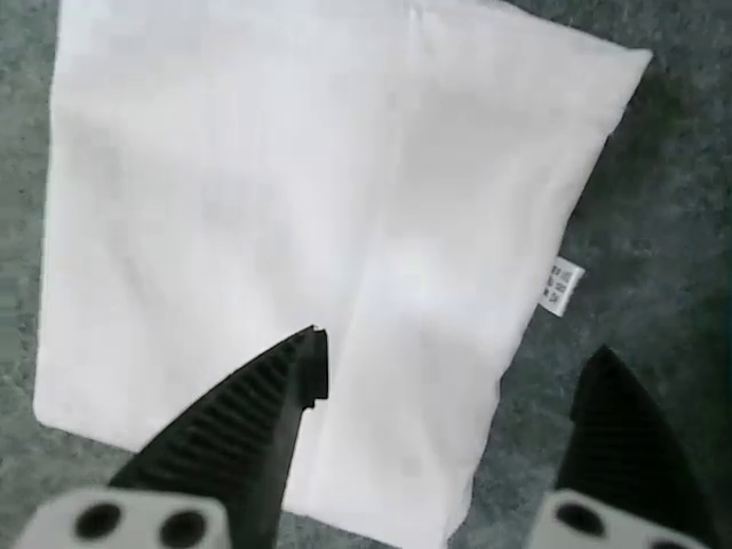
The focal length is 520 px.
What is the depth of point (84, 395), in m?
0.199
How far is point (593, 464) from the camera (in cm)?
8.6
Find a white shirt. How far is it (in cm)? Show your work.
Pixel: (309, 195)
Opposite edges: (51, 141), (537, 303)
Size in pixels = √((537 − 51)² + (303 − 141)²) = 512 px
True size ≈ 16.7 cm
Distance from the camera = focal length × true size / size in pixels = 520 × 16.7 / 512 = 17.0 cm
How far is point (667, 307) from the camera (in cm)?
15.7
